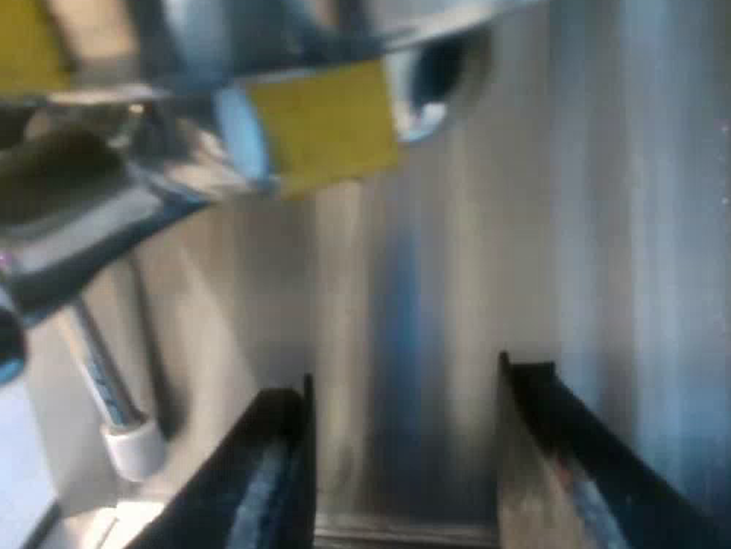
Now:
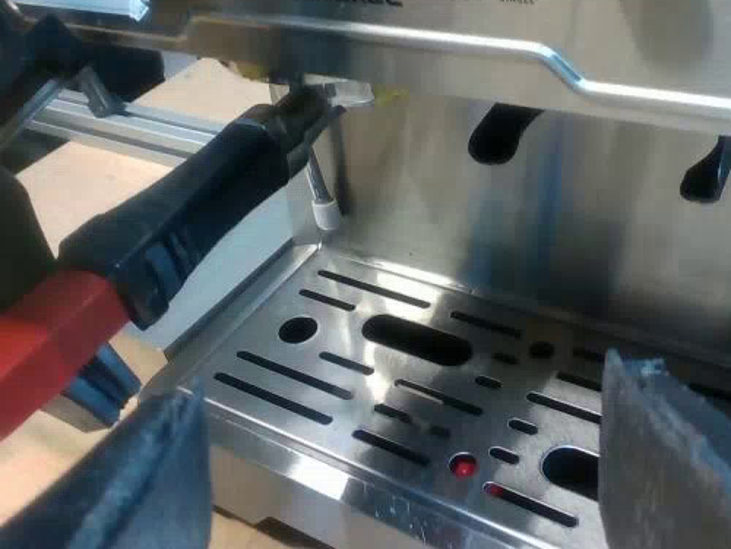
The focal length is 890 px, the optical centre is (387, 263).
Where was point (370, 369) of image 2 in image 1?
out of view
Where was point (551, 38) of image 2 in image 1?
out of view
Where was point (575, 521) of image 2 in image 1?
out of view
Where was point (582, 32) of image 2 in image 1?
out of view
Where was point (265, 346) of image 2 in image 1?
out of view
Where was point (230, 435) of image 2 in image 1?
out of view
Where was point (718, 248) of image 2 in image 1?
out of view
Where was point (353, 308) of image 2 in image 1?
out of view
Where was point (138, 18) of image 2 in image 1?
out of view
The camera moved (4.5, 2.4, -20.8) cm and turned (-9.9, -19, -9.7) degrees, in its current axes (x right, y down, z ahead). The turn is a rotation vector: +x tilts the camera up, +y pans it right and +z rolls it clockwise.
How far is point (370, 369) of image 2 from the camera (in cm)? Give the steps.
Same point in image 1: out of view, so can't triangulate
Depth ≈ 39.5 cm
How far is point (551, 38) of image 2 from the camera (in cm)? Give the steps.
Same point in image 1: out of view, so can't triangulate
Depth ≈ 21.0 cm
